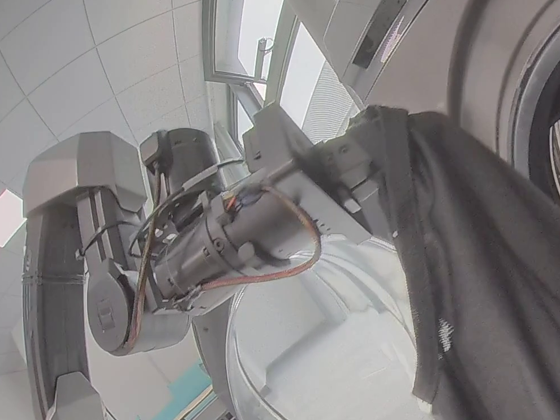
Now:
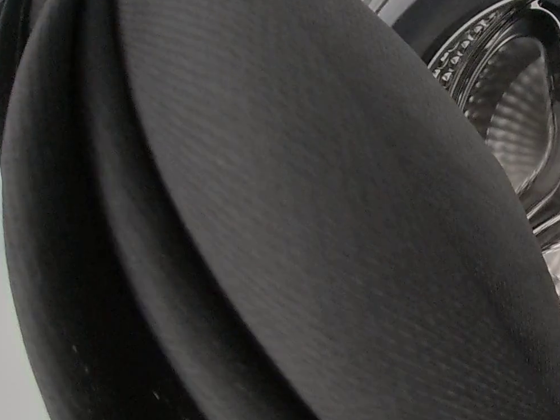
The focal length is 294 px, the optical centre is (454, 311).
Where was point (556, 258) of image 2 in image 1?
out of view
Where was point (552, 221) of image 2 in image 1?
out of view
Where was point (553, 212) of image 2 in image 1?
out of view
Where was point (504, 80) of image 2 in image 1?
out of view
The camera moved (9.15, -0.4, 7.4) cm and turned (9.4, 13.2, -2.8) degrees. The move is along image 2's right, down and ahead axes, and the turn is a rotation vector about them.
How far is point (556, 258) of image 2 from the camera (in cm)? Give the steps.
In image 1: out of view, so can't triangulate
Depth by eye ≈ 45.2 cm
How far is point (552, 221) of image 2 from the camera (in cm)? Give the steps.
In image 1: out of view, so can't triangulate
Depth by eye ≈ 41.4 cm
